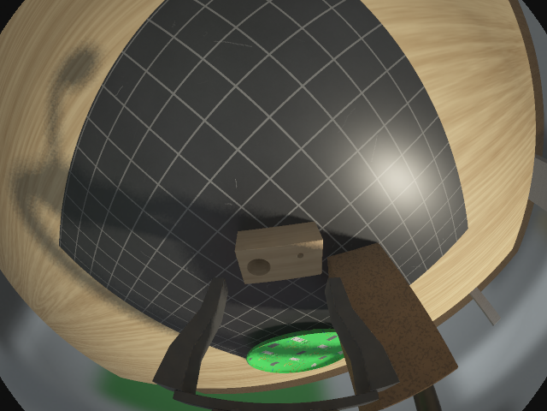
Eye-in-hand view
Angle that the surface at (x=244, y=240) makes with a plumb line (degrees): 0
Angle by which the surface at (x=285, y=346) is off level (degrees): 0
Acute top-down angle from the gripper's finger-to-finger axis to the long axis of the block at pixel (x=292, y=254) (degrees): 6
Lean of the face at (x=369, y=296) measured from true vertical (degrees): 0
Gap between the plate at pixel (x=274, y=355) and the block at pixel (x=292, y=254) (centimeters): 13
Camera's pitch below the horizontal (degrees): 63
